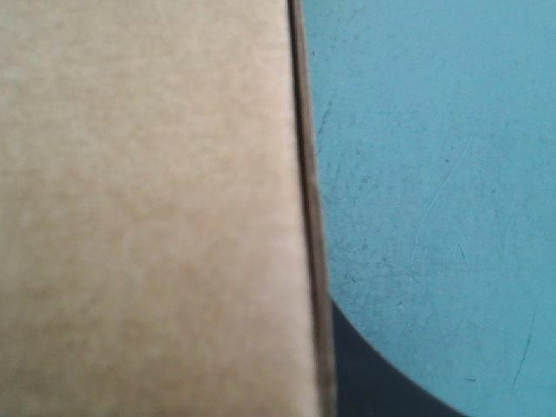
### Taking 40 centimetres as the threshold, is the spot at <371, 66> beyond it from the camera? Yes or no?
no

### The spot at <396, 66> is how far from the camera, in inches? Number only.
10.9

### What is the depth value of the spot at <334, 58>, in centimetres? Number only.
27.9

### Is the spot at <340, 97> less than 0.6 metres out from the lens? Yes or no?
yes

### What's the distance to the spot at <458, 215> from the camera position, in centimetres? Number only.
24.9

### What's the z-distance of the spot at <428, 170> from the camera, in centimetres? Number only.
25.7

